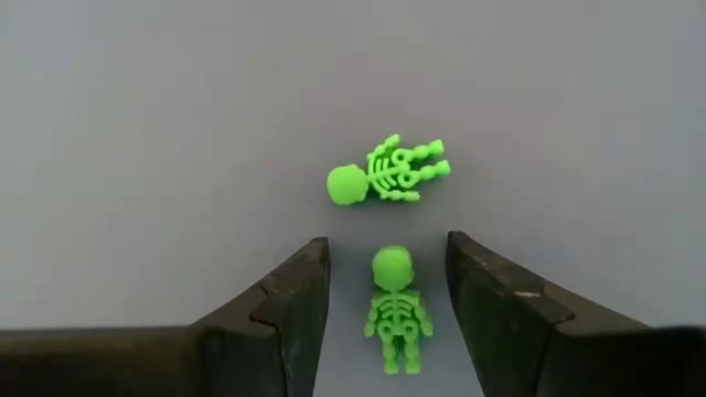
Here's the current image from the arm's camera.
Input: Report the depth value at point (568,190). Give it in centimeters. Return JSON.
Output: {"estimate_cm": 10.6}
Input: What's the range from the camera to point (237,188)? Give it in centimeters. Return JSON.
Output: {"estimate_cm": 11.4}
Input: i need the depth for point (105,64)
Give it in centimeters. Return JSON.
Output: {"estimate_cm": 11.8}
Input: Does the gap between the lens and point (113,28) exceed 9 cm? Return JSON.
Output: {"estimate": true}
Input: Work out how far point (554,274) is from point (105,64). Give it in centimeters. Return JSON.
Output: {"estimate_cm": 15.8}
